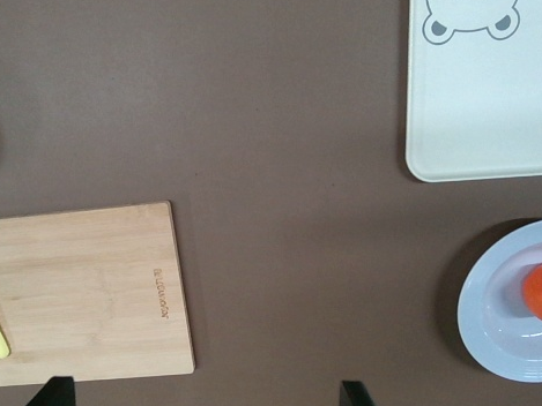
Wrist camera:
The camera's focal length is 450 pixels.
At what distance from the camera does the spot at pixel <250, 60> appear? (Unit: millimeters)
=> About 527 mm
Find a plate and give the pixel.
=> <492, 329>
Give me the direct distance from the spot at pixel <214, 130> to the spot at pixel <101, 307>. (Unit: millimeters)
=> About 273 mm
